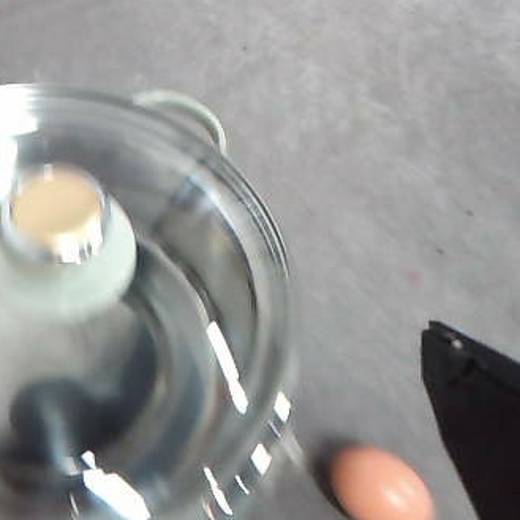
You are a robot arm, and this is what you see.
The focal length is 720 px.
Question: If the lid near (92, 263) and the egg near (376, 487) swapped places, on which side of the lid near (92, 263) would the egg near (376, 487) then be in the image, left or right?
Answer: left

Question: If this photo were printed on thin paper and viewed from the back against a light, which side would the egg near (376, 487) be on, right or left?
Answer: left

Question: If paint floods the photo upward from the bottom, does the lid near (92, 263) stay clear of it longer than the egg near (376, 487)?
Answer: yes

